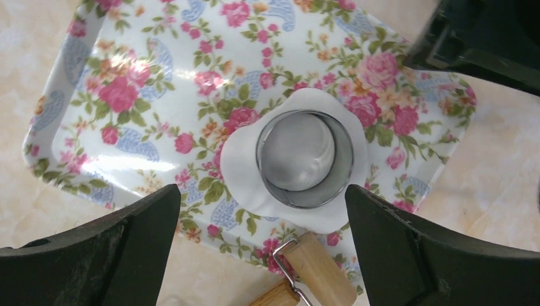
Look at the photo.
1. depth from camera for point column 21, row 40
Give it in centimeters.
That's 18.6 cm.
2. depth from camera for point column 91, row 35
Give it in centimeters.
That's 18.6 cm.
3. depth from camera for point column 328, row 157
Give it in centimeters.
That's 22.6 cm.
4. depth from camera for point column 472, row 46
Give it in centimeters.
That's 12.5 cm.
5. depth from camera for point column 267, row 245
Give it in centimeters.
That's 24.2 cm.
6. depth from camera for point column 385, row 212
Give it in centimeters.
That's 10.4 cm.
